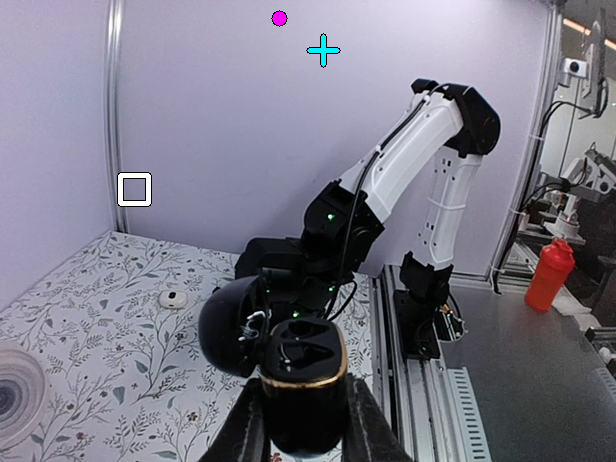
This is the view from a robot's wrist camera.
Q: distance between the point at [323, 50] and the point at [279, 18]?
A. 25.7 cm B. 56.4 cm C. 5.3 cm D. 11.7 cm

D

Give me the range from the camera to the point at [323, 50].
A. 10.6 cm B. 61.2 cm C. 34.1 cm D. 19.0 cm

B

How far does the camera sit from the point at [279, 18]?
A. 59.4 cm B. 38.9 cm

A

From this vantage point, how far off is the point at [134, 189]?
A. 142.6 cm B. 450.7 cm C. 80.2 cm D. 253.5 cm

C

